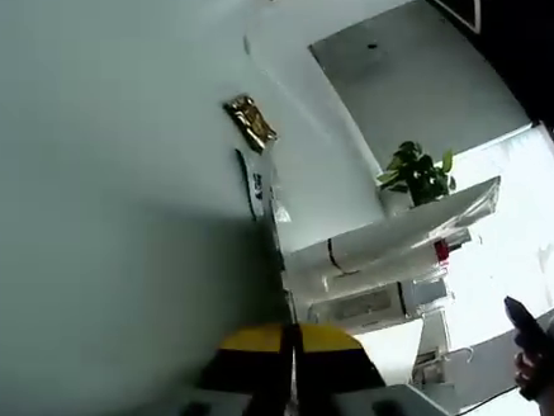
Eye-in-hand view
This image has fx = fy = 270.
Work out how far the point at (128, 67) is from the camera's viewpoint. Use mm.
Around 134mm
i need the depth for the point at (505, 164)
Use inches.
Around 74.0in
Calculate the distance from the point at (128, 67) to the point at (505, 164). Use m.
Around 2.922m
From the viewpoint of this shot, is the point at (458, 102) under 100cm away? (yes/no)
No
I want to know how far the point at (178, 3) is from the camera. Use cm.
Around 20.7cm
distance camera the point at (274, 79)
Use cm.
Around 37.8cm
